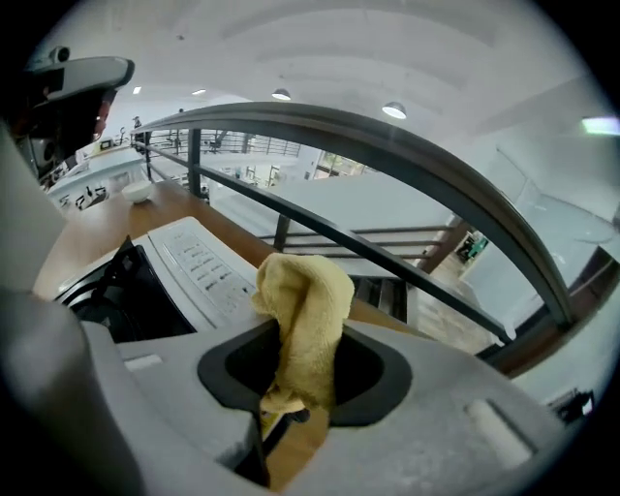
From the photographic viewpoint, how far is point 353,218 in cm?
176.1

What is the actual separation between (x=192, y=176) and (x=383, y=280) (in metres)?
1.964

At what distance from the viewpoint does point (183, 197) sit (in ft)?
1.256

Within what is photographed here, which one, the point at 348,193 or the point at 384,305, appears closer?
the point at 384,305

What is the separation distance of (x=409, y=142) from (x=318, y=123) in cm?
15.8

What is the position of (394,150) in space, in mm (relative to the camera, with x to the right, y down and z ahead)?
(133, -150, 187)

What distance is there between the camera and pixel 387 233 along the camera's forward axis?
1625 millimetres

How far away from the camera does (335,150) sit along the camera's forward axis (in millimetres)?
236

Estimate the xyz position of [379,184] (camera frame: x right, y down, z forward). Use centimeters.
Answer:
(76.7, -68.0, 145.8)

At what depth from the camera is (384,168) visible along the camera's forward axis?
0.214m

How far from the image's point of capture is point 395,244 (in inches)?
64.24

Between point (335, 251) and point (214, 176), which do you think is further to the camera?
point (335, 251)

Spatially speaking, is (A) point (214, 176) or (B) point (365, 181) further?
(B) point (365, 181)

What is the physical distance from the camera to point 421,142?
0.165 m

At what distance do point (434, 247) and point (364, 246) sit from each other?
1.751 m

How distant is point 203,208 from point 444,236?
2.017m

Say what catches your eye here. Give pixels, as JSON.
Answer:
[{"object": "yellow cloth", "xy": [302, 319]}]

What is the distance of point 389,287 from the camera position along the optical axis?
5.221ft
